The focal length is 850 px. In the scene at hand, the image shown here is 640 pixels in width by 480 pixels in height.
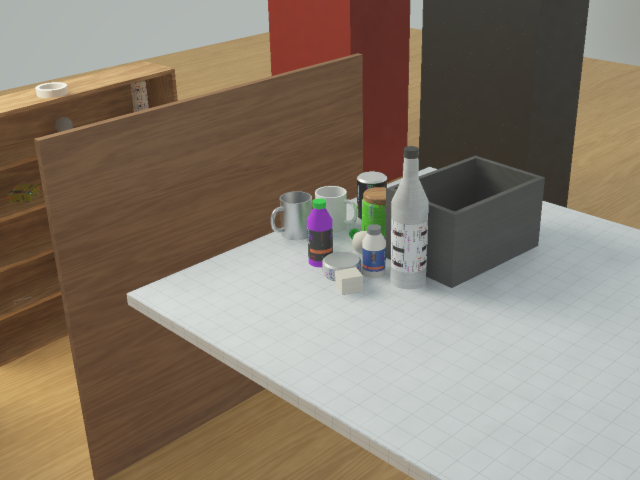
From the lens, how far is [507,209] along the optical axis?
72.87 inches

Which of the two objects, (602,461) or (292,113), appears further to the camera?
(292,113)

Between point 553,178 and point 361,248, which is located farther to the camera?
point 553,178

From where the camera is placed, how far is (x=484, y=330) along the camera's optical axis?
1.652 meters

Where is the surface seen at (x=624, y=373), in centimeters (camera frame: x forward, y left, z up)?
(151.1, -53.9, -23.6)

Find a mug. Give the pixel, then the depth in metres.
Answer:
(293, 215), 2.012 metres

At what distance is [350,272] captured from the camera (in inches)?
70.93

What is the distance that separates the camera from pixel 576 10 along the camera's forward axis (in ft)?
10.227

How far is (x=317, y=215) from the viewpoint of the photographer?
73.41 inches

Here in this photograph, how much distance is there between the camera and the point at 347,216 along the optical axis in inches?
84.99

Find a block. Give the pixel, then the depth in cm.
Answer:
[349,281], 178.2 cm

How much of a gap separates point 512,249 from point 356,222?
406mm

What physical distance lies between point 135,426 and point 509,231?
1.145 m

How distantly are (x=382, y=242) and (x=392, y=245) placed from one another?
0.044 metres

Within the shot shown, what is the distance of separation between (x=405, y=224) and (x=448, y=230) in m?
0.093

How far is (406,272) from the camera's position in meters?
1.791

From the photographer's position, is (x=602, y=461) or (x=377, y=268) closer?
(x=602, y=461)

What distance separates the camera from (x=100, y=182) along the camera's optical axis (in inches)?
79.26

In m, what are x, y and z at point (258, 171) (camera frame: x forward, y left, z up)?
(2.365, 0.170, 0.190)
